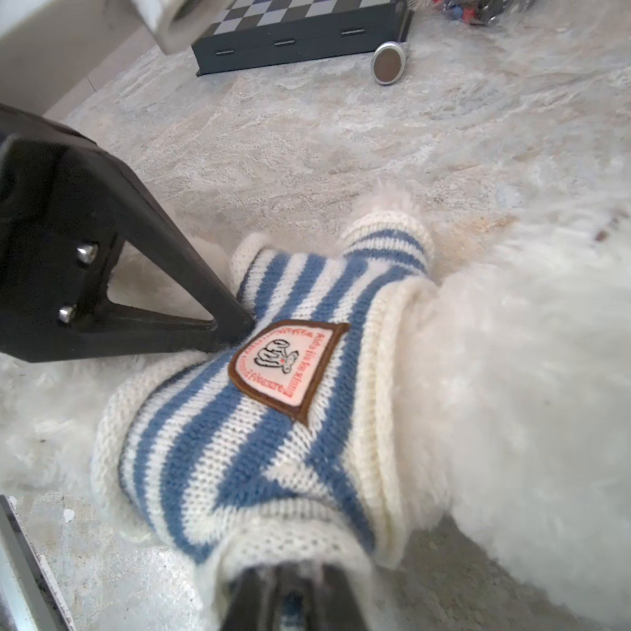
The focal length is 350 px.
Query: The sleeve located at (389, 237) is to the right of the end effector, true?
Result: Yep.
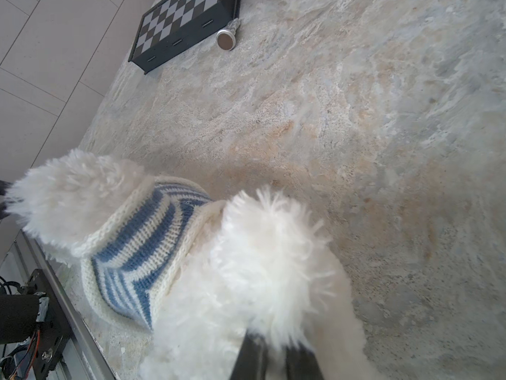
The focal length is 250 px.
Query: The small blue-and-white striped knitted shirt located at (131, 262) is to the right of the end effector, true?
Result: Nope.
